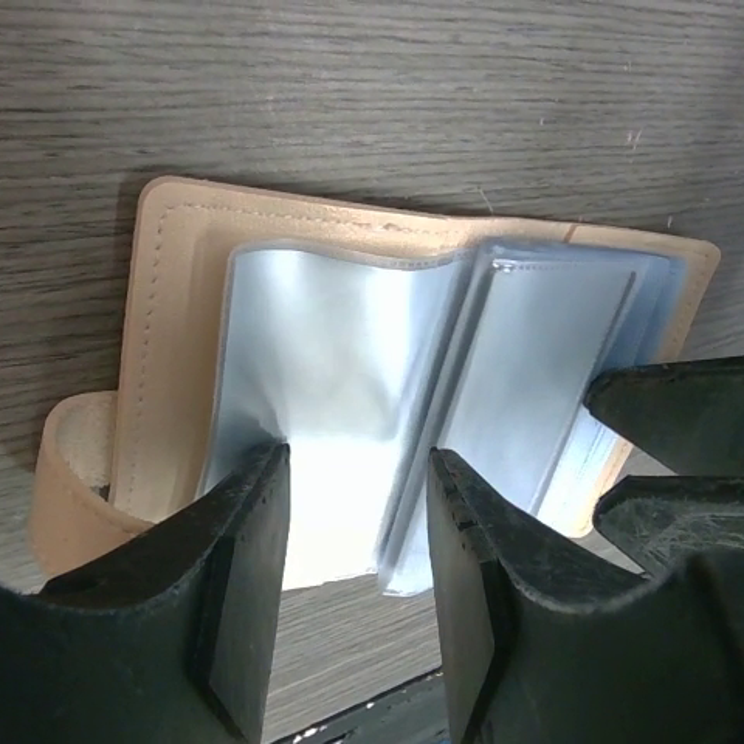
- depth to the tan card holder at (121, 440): 126 mm
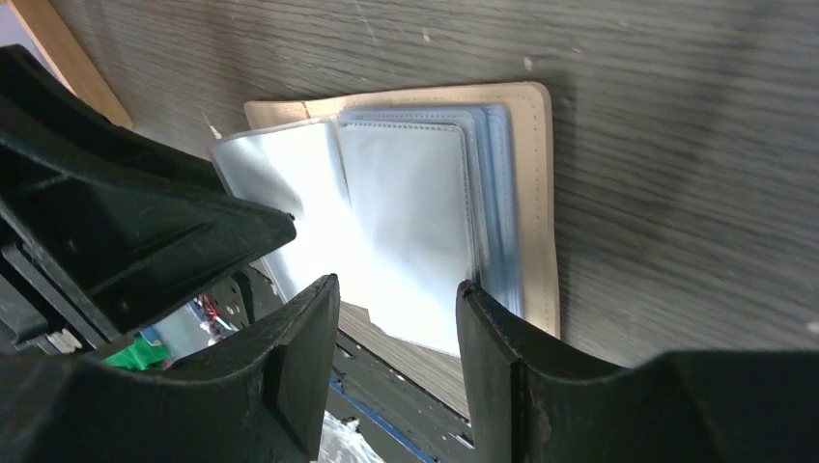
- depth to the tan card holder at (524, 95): 112 mm
